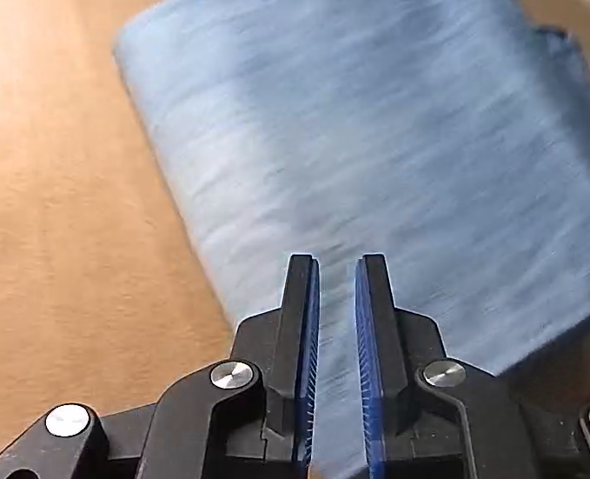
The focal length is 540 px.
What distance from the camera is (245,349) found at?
0.311 feet

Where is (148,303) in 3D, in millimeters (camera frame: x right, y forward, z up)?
(-62, 224, -29)

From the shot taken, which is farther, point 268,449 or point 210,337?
point 210,337

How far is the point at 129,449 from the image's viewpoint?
0.240 feet

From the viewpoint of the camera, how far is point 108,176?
25.1 centimetres

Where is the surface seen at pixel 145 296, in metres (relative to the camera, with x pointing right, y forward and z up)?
(-0.064, 0.226, -0.026)

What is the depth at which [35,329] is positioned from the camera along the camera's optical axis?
0.206 metres

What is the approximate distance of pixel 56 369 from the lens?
0.201m

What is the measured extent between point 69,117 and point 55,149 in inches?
0.89

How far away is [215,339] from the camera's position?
0.223 meters

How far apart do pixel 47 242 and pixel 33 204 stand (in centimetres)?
2.2

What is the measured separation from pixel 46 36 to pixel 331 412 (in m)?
0.270

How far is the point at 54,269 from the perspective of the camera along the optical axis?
22.1 centimetres

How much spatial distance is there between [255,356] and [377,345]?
2.1cm

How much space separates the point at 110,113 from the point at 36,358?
135mm

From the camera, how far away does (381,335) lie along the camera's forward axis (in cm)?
9.6

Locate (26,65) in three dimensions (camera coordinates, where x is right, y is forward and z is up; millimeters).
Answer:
(-160, 276, 94)

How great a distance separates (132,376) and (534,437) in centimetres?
17.1

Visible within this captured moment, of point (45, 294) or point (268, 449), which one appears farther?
point (45, 294)

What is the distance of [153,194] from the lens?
25.1cm
